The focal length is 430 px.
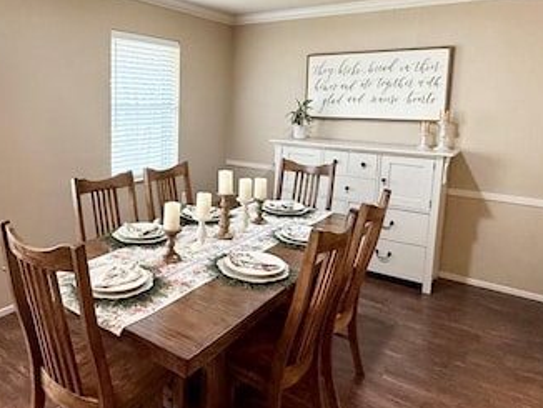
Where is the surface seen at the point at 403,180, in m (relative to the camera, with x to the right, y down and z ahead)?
(1.01, -0.22, 3.68)

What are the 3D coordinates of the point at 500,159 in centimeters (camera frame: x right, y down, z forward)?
(176, -40, 377)

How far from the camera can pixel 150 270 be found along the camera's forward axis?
6.17ft

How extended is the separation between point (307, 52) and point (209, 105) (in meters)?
1.13

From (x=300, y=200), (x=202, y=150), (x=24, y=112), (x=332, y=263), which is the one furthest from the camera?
(x=202, y=150)

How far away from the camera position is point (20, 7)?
2.39 metres

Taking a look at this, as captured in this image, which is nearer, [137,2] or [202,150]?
[137,2]

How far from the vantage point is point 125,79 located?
339cm

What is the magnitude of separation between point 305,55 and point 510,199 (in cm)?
212

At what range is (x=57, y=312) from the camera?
4.22ft

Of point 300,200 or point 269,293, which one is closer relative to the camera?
point 269,293

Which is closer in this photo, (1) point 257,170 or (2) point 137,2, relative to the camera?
(2) point 137,2

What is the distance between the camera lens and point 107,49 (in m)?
3.07

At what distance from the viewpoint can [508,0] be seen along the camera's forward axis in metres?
3.48

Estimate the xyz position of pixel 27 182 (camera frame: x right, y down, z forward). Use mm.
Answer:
(-1699, -148, 2692)

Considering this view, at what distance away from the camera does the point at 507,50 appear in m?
3.57

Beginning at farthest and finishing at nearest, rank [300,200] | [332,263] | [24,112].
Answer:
[300,200]
[24,112]
[332,263]

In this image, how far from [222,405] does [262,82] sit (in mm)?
3398

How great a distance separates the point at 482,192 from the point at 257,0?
8.24 feet

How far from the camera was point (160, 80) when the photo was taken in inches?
149

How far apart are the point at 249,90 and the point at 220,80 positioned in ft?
1.09

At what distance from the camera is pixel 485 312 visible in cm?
357

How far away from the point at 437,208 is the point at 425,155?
1.39 ft
